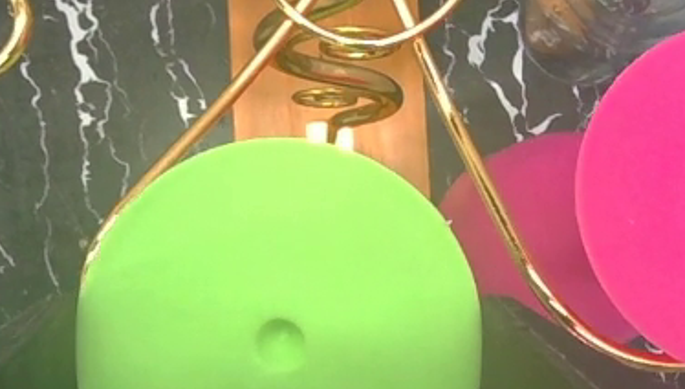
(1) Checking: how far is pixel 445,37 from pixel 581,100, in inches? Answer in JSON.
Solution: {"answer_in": 3.8}
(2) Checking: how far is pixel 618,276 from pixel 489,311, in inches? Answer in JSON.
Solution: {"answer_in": 1.6}
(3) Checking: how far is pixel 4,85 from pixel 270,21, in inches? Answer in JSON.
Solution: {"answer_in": 7.2}
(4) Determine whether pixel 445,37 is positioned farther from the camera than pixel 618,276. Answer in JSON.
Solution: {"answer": true}
